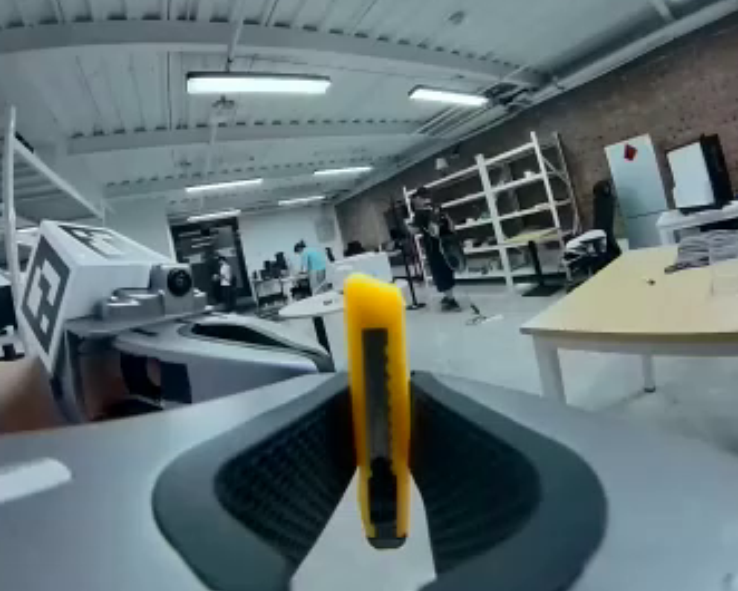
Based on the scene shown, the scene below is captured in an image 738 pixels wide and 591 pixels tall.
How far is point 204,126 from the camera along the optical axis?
362.8cm

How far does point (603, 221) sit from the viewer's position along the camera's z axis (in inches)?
120.18

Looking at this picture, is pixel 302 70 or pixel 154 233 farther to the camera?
pixel 154 233

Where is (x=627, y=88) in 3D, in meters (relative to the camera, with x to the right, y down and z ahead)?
(3.297, -2.455, 3.011)

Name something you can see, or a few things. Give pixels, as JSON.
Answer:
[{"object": "utility knife", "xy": [380, 337]}]

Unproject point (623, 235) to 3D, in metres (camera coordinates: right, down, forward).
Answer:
(3.280, -0.633, 3.650)

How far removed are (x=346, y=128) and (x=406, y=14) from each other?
8.030ft

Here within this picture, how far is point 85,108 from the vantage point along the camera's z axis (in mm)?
2445

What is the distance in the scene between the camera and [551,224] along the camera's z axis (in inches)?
175.37

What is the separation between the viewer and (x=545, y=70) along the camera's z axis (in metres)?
3.73

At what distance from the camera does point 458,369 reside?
9.282ft

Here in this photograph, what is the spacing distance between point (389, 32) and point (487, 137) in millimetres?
3386

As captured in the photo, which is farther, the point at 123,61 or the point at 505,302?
the point at 505,302

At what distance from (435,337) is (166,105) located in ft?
12.56

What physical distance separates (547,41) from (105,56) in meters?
4.55

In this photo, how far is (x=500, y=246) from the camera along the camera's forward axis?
4803 millimetres

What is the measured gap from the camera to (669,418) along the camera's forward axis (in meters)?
1.28

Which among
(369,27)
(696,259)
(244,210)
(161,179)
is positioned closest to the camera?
(696,259)
